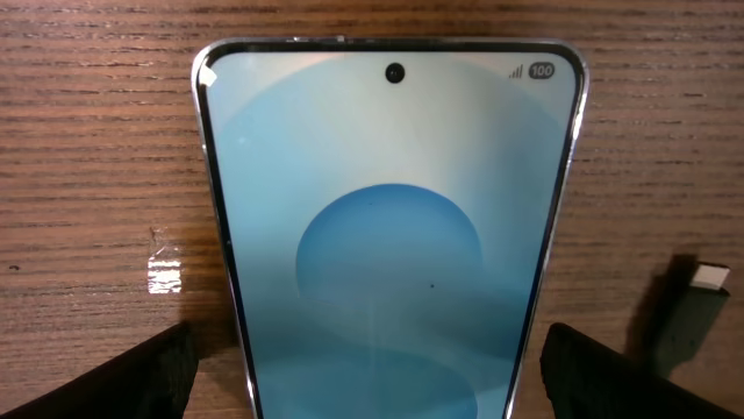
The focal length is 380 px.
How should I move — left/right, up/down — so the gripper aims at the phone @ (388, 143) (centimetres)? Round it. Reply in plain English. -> Just 0 cm to the right and 5 cm up.
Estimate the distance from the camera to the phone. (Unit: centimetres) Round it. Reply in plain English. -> About 7 cm from the camera.
